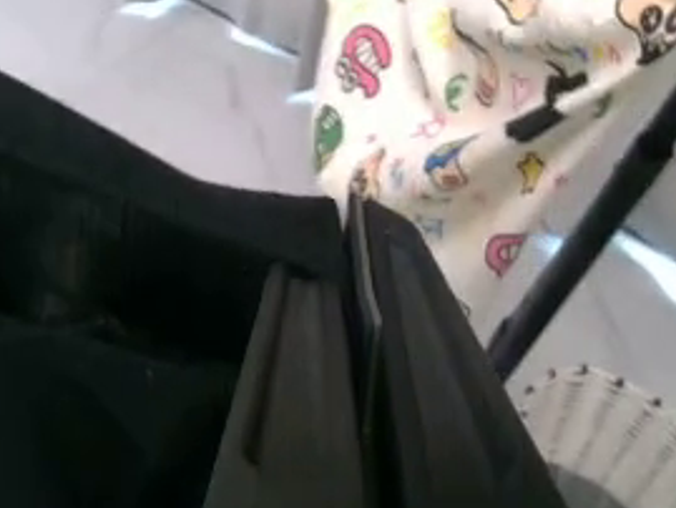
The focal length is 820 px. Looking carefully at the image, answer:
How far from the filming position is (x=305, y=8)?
152.5 cm

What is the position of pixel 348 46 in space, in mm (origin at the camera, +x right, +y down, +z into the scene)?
(6, -152, 605)

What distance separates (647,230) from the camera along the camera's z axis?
147.0 centimetres

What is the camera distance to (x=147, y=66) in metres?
1.528

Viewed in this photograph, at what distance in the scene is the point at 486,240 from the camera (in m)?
0.470

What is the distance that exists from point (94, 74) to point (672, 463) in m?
1.168

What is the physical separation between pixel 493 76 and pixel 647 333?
3.354 ft

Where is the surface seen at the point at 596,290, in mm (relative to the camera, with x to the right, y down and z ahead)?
(429, 61, 1411)

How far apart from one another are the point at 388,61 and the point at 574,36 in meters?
0.223

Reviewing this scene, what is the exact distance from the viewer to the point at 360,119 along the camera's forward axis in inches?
23.22

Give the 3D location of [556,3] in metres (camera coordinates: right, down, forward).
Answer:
(0.098, -0.114, 0.381)

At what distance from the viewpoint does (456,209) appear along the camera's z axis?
48.6 cm

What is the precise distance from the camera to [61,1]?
1.585 metres

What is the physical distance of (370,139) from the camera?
1.885ft

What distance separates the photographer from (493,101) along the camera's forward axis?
0.481 meters
